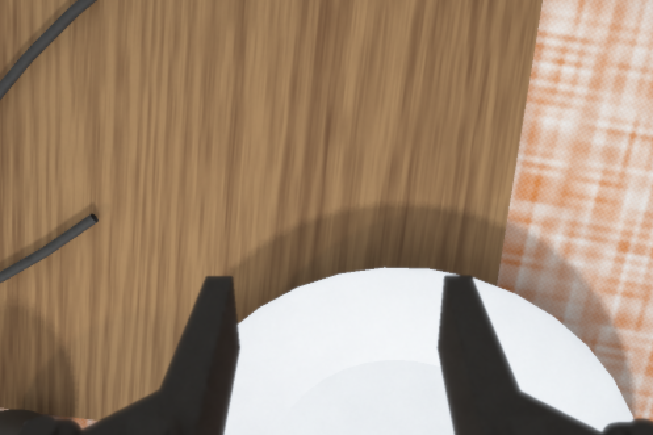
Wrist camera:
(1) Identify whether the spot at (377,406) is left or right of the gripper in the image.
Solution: right
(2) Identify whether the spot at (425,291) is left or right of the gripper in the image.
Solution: right
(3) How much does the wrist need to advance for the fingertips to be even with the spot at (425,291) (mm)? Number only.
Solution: 92
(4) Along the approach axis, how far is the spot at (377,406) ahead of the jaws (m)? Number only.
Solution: 0.085
